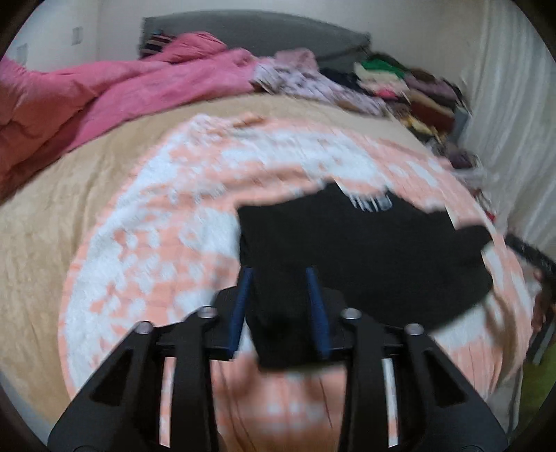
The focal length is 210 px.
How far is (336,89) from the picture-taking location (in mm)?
870

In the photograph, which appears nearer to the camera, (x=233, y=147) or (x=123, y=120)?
(x=233, y=147)

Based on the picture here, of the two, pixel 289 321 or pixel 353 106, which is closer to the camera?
pixel 289 321

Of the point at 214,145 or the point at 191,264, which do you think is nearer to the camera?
the point at 191,264

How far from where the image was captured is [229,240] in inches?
9.81

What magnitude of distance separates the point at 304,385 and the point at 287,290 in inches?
3.69

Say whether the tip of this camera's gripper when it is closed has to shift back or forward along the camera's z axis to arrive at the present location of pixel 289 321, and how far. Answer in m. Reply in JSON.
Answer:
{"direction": "forward", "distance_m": 0.040}

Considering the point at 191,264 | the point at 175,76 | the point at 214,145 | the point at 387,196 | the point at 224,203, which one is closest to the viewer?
the point at 191,264

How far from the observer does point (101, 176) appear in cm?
30.2

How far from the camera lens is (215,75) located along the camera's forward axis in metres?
0.690

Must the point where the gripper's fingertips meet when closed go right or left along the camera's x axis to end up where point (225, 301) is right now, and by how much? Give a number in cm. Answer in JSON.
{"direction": "left", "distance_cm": 2.2}

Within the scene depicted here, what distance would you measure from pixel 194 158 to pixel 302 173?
0.659ft

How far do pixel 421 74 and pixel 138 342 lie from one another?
222.5cm

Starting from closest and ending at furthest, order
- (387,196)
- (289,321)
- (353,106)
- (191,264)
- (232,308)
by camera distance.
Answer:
1. (232,308)
2. (289,321)
3. (191,264)
4. (387,196)
5. (353,106)

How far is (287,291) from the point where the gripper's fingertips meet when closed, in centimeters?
6.8

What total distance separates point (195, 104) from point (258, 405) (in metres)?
0.799

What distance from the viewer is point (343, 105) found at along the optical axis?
0.831m

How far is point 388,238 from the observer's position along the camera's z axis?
281 mm

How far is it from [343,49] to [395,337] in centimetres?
217.1

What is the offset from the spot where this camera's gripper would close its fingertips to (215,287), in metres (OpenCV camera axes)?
(-0.061, 0.029, 0.068)

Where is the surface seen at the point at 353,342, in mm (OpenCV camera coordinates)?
(26, 42, 62)

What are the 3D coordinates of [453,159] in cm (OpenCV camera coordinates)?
(130.5, -46.2, 114.2)

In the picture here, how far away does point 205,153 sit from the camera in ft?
1.250

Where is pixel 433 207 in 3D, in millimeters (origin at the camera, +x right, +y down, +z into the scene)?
(351, -33, 392)

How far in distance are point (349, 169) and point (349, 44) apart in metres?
1.856

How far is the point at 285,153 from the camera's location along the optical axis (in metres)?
0.419

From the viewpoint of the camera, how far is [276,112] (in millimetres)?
643
